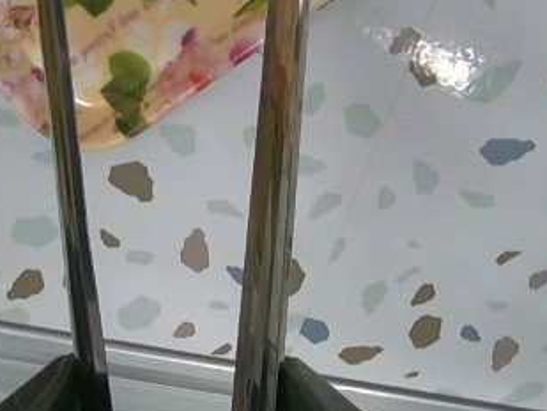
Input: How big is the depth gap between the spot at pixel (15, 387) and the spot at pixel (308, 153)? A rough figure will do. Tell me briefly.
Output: Something like 4 centimetres.
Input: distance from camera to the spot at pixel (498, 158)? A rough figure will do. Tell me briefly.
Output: Looks like 28 centimetres.
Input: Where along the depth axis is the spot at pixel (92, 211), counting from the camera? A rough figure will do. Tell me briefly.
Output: Looks like 27 centimetres.
